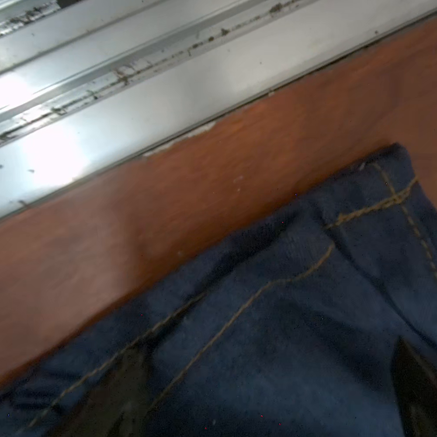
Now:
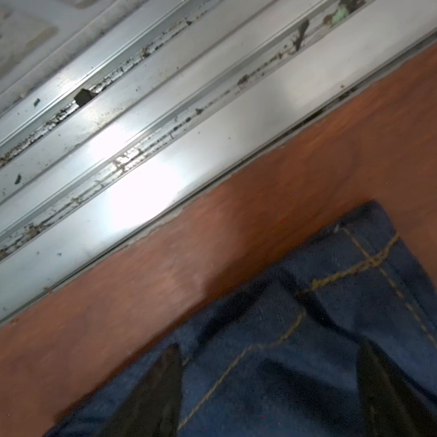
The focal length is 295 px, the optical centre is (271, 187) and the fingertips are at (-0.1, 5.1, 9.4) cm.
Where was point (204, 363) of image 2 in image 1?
[215, 303]
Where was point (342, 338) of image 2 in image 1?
[360, 275]
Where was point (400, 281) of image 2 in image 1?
[418, 219]
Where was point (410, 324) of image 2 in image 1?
[421, 262]
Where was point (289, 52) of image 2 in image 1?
out of view
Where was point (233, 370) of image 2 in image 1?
[245, 311]
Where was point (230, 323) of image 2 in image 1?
[250, 257]
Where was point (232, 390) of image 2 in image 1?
[242, 332]
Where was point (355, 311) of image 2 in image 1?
[375, 247]
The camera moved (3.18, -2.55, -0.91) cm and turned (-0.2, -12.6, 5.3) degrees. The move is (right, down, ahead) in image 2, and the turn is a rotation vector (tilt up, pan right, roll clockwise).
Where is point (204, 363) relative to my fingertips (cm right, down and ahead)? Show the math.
In image 1: (215, 303)
Lens distortion: small
Corrected for the turn = (215, 303) rotated by (0.2, 12.6, -5.3) degrees = (291, 302)
Disparity in x = 291 − 204 = 87 px
Pixels from centre = 291 − 271 = 20 px
Depth = (focal length × move right − pixels from centre × move ahead) ÷ disparity = (295 × 3.18 − 20 × (-0.91)) ÷ 87 = (938.1 − (-18.2)) ÷ 87 = 956.3 ÷ 87 = 11.0 cm
Right of the camera ≈ -2.5 cm
Down from the camera ≈ 6.2 cm
From the fingertips = (right, down, depth) − fingertips = (-2.5, 6.2, 11.0) − (-0.1, 5.1, 9.4) = (-2.4, 1.1, 1.6) cm
Would closing now pinch that exact spot? maybe
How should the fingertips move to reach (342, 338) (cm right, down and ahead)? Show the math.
In image 1: (360, 275)
Lens distortion: small
Corrected for the turn = (360, 275) rotated by (0.2, 12.6, -5.3) degrees = (446, 270)
Disparity in x = 446 − 342 = 104 px
Pixels from centre = 446 − 271 = 175 px
Depth = (focal length × move right − pixels from centre × move ahead) ÷ disparity = (295 × 3.18 − 175 × (-0.91)) ÷ 104 = (938.1 − (-159.25)) ÷ 104 = 1097.35 ÷ 104 = 10.6 cm
Right of the camera ≈ 2.6 cm
Down from the camera ≈ 5.1 cm
From the fingertips = (right, down, depth) − fingertips = (2.6, 5.1, 10.6) − (-0.1, 5.1, 9.4) = (2.7, 0.0, 1.2) cm
Would closing now pinch that exact spot? maybe
